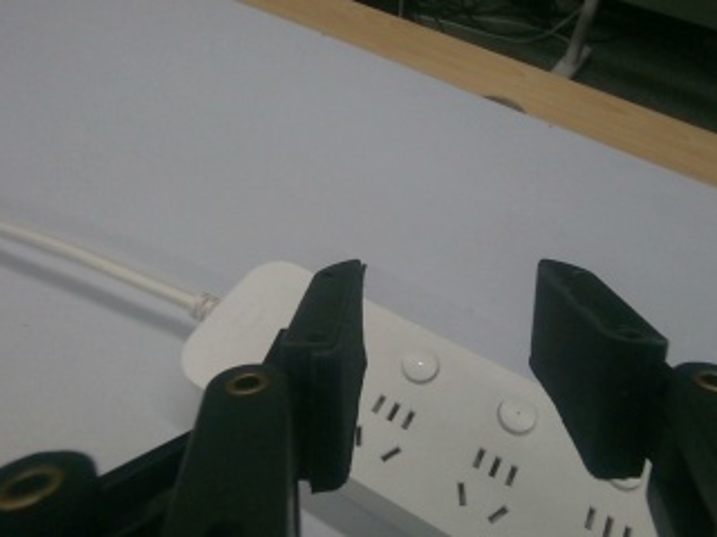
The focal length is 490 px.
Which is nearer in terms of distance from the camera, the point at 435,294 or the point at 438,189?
the point at 435,294

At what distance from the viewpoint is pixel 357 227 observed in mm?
276

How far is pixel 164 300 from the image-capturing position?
24.5cm

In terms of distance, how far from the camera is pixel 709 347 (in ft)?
0.77

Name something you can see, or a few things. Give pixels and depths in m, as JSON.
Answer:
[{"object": "sockets", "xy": [442, 401], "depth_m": 0.185}]

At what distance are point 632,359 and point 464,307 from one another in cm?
17.7

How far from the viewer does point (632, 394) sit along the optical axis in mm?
71

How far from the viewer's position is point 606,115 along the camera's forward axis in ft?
1.22

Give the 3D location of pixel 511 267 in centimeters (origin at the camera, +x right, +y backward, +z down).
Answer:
(8.4, -26.1, -0.1)

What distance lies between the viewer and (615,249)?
0.27 m

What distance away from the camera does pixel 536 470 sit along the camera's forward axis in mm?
170

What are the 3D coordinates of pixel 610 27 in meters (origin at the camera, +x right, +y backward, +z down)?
(0.906, -1.673, -0.866)

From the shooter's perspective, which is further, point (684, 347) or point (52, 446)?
point (684, 347)

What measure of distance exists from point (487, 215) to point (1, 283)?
0.842 feet

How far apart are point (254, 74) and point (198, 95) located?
4.3 cm

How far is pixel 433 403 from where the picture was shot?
18.5 centimetres

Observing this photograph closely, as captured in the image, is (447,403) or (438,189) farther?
(438,189)

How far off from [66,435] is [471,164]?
255 millimetres
